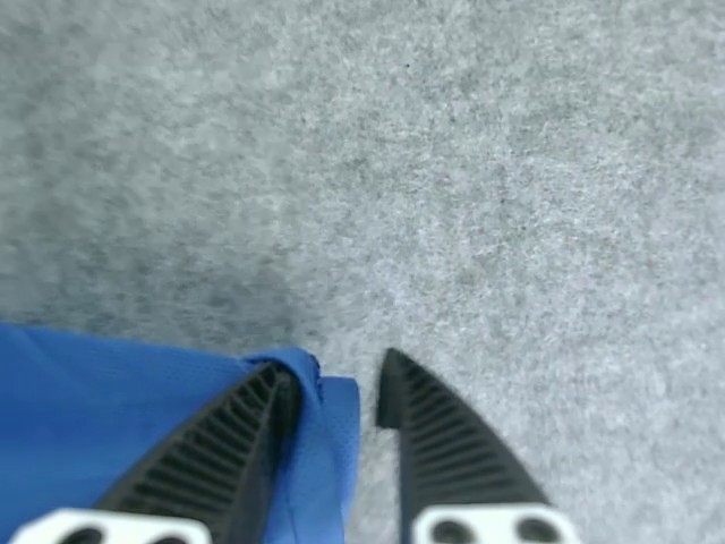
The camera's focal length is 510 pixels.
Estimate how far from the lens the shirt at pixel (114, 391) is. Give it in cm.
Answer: 12.1 cm
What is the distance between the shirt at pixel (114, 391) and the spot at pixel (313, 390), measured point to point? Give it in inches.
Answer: 1.8 in
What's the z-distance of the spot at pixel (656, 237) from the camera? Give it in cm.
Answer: 16.0 cm
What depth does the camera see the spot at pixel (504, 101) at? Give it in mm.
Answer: 162 mm
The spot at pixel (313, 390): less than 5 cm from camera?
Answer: no
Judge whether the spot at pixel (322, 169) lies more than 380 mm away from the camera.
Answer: no
